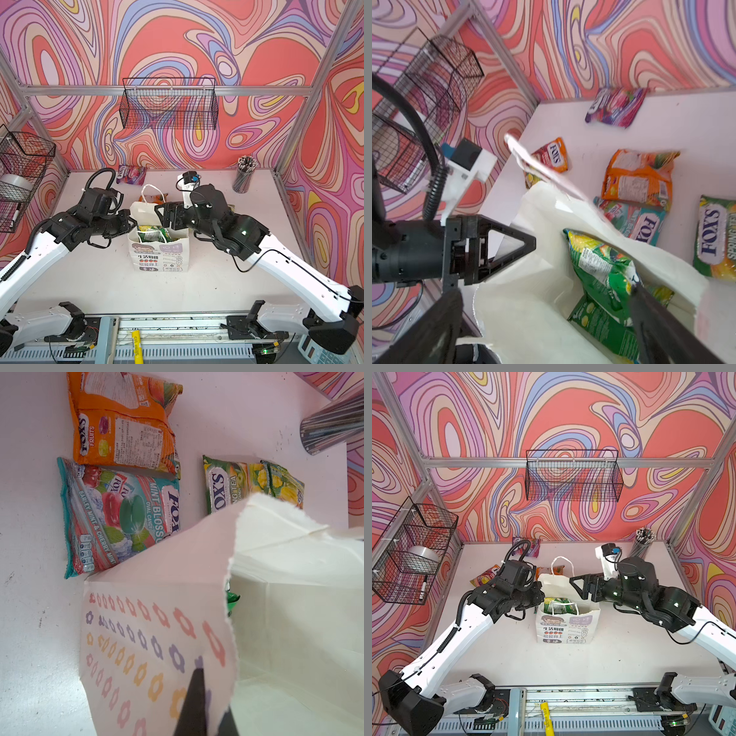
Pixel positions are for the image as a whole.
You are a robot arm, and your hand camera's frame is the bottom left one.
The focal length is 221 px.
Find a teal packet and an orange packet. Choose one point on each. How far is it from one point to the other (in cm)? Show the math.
Teal packet: at (116, 518), depth: about 26.1 cm
Orange packet: at (123, 422), depth: about 25.9 cm
Offset across the image: about 10.6 cm
Depth offset = 26.1 - 25.9 = 0.2 cm
Distance = sqrt(offset across the image^2 + depth offset^2) = sqrt(10.6^2 + 0.2^2) = 10.6 cm
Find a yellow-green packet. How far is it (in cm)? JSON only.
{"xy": [242, 480], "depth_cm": 37.8}
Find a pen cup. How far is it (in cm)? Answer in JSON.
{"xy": [354, 422], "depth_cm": 44.6}
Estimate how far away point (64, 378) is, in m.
0.27
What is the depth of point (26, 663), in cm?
24.0
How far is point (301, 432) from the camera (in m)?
0.52
